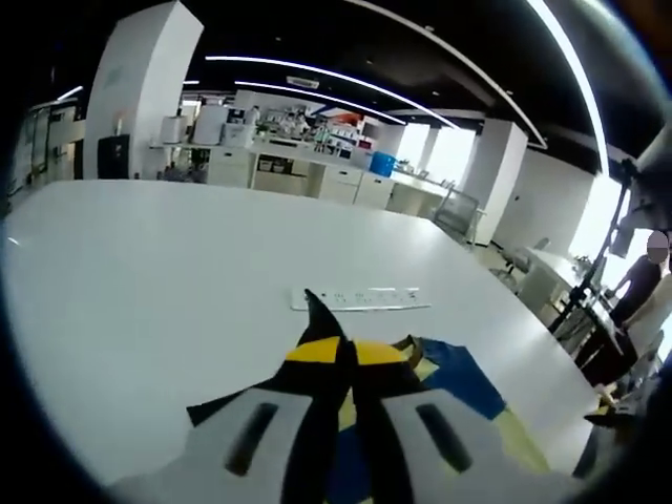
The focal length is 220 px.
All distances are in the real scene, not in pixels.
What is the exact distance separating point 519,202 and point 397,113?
12.912 ft

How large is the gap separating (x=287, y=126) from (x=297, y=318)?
5.762 meters

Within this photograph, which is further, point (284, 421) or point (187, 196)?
point (187, 196)

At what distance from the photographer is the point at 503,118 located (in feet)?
9.224

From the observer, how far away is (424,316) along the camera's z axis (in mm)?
413

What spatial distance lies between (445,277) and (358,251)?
0.855 ft

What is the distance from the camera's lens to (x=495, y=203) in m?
3.366

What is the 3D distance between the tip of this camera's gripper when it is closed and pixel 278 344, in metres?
0.195

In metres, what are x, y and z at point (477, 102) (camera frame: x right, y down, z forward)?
(2.503, -2.776, 2.936)

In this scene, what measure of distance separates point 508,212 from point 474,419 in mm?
5092

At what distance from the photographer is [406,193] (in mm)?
2820

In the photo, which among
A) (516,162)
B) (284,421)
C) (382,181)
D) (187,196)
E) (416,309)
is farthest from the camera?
(516,162)

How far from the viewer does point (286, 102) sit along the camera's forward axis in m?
4.796

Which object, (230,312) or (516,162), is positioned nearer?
(230,312)

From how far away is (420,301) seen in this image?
0.452 metres

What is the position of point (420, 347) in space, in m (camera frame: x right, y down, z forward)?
(0.125, 0.160, 0.325)

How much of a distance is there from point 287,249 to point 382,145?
5.612m

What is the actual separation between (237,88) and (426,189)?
17.738ft

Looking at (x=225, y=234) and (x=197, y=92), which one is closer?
(x=225, y=234)

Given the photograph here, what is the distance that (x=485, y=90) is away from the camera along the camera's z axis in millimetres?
2381

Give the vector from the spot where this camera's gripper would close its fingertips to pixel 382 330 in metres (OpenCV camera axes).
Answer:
(0.067, 0.086, 0.231)

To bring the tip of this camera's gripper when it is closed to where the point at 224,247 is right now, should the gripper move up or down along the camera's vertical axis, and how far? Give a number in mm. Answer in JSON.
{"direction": "up", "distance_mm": 55}

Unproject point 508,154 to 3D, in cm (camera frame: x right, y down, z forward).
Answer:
(297.1, -171.3, 292.8)

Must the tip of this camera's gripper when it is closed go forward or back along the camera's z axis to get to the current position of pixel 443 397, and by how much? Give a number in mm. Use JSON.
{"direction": "back", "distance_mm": 64}

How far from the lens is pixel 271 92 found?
456.2 centimetres

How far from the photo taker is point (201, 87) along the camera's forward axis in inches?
143.34

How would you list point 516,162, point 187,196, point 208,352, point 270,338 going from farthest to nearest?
point 516,162
point 187,196
point 270,338
point 208,352
